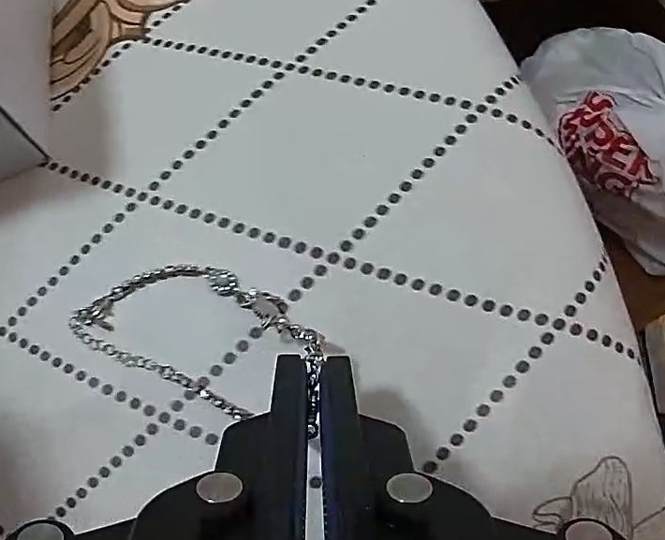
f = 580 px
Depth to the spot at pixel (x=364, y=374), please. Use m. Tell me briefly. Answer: In this image, the depth of the spot at pixel (x=364, y=374) is roughly 0.145 meters.
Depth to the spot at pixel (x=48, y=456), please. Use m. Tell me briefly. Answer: In this image, the depth of the spot at pixel (x=48, y=456) is roughly 0.146 meters.
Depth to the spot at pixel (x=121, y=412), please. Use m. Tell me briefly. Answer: In this image, the depth of the spot at pixel (x=121, y=412) is roughly 0.149 meters.
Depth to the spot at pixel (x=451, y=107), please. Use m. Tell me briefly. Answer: In this image, the depth of the spot at pixel (x=451, y=107) is roughly 0.167 meters.
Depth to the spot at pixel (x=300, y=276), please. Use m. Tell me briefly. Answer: In this image, the depth of the spot at pixel (x=300, y=276) is roughly 0.156 meters.
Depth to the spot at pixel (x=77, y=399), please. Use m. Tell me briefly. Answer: In this image, the depth of the spot at pixel (x=77, y=399) is roughly 0.151 meters.
